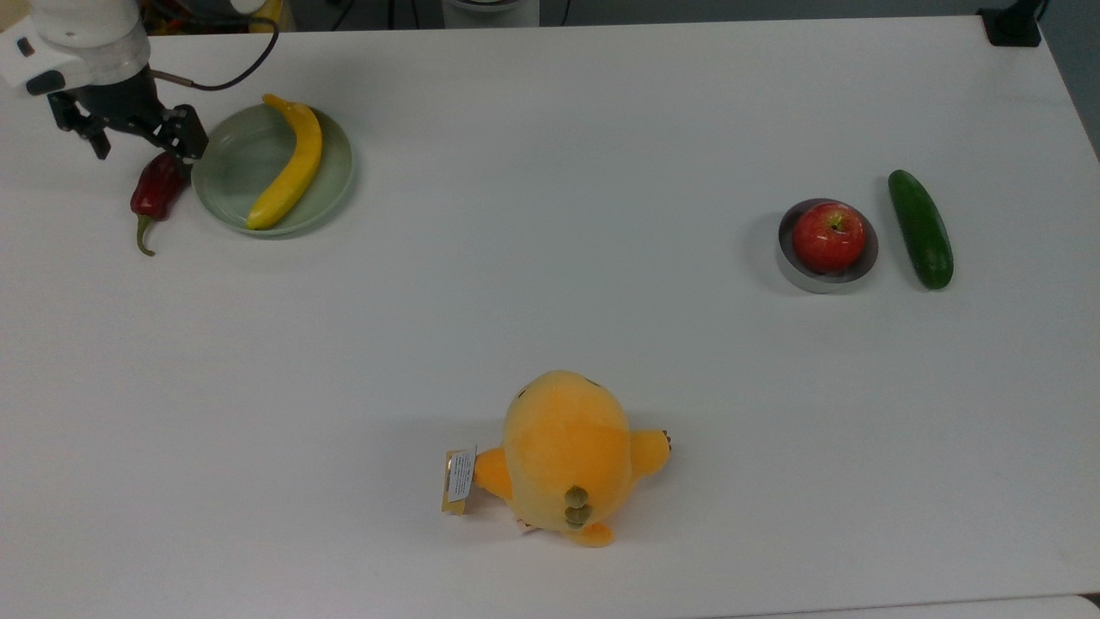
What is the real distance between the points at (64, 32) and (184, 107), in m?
0.149
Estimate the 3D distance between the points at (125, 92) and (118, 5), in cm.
9.6
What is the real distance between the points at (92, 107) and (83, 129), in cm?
8.9
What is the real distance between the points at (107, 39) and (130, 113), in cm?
10.1
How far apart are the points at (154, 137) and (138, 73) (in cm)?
8.8
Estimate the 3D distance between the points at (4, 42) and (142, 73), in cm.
11.1
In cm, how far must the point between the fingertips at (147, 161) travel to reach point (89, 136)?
6.3
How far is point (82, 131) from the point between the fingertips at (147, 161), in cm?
7.1
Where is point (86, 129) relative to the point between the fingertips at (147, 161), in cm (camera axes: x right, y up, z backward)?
-3.5, 2.3, 5.7
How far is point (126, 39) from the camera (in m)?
0.692
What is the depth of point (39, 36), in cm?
67.2
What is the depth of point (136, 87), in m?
0.745
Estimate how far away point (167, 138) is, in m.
0.822
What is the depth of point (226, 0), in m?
0.666
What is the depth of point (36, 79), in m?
0.675
